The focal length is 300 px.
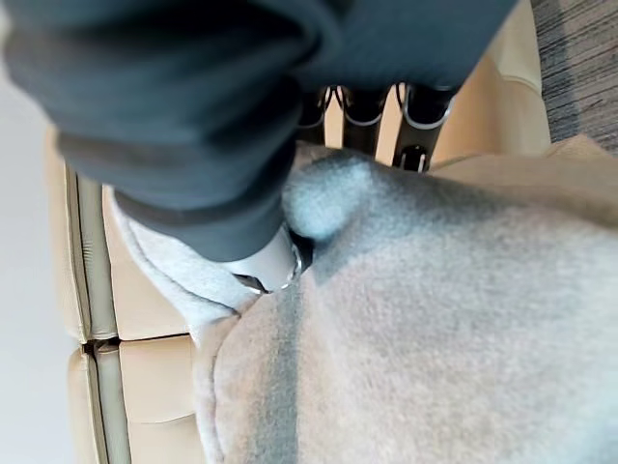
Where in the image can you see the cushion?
[445,338]

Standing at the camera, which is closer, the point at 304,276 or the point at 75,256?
the point at 304,276

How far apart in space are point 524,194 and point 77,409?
1.086m

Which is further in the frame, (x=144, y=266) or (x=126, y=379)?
(x=126, y=379)

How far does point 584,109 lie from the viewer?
0.514 meters

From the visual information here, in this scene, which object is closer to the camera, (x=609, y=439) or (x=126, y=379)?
(x=609, y=439)

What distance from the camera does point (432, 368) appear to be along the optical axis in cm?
10.4

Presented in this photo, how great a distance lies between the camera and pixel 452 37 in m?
0.065

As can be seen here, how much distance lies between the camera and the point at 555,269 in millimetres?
97

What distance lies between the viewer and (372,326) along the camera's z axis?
10.8cm

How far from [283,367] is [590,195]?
12.2 cm

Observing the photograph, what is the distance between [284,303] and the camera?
0.401ft

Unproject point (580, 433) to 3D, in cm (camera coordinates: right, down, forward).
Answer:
(8.8, 5.8, 9.3)

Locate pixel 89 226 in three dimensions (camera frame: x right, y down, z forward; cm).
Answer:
(-57.4, -5.6, 84.3)

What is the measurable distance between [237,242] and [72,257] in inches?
37.91

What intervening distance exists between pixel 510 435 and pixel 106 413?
1034 millimetres

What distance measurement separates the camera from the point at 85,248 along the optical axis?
2.774 ft

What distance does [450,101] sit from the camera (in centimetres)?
10.7
